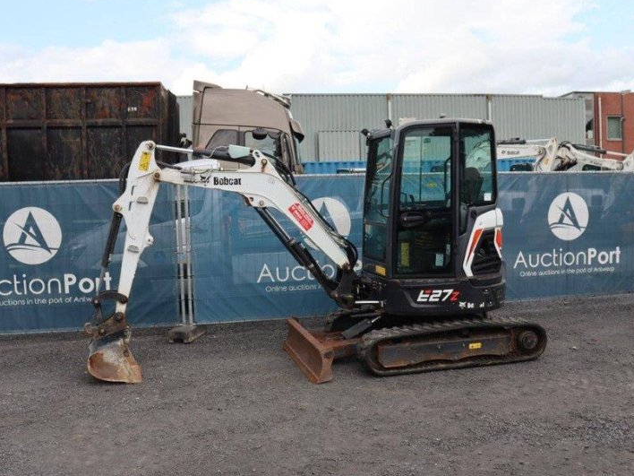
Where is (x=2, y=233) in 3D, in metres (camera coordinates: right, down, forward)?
(-4.20, -0.06, 8.32)

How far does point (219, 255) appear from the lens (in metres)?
8.60

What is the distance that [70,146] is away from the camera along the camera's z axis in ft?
32.7

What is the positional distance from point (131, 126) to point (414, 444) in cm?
744

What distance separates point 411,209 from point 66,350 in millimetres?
4590

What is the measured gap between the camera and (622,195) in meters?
9.83

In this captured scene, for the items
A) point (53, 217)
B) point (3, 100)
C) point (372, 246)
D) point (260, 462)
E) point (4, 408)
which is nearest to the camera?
point (260, 462)

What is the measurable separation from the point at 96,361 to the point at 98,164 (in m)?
4.68

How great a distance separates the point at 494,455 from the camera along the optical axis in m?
4.32

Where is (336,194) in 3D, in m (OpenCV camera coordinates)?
(0.28, -0.63, 8.92)

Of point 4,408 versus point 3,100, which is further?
point 3,100

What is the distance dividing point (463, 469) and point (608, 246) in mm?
6892

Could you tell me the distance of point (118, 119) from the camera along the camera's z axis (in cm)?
1001

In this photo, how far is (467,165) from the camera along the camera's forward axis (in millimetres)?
6447

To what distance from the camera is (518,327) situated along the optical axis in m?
6.60

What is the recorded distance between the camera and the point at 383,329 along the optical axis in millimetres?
6374

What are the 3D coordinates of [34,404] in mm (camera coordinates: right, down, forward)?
(-2586, 1525, 5688)

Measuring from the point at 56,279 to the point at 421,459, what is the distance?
5946 millimetres

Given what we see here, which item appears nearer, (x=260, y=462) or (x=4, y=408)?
(x=260, y=462)

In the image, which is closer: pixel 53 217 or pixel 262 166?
pixel 262 166

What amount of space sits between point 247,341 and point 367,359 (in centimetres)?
225

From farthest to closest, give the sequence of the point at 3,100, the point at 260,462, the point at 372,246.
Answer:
the point at 3,100
the point at 372,246
the point at 260,462

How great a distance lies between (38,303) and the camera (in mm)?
8353
